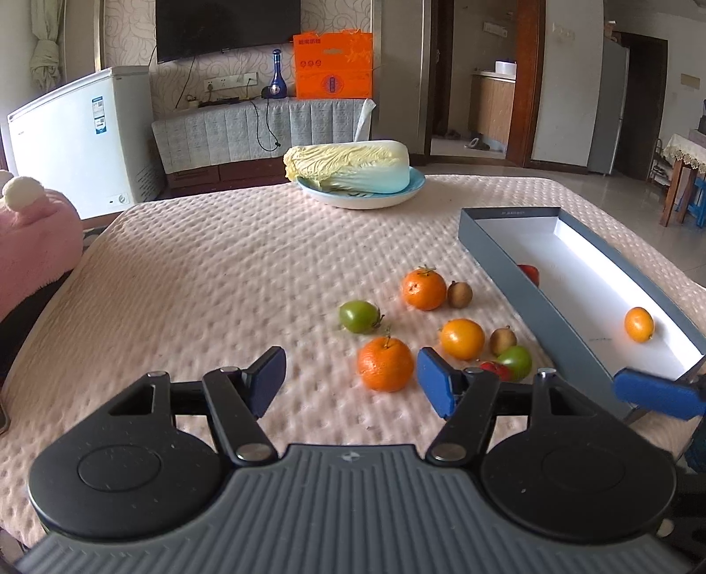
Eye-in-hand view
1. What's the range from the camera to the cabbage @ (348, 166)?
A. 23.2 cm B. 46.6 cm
B.
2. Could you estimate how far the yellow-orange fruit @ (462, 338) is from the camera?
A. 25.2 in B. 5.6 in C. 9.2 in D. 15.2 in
C.
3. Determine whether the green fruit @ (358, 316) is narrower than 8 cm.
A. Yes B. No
A.
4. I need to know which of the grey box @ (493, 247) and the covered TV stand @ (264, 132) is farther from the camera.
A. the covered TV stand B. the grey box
A.
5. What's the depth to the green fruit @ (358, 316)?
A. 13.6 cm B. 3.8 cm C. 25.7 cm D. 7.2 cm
C.
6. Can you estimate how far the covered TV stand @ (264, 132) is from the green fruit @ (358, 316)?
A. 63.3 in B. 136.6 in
A.
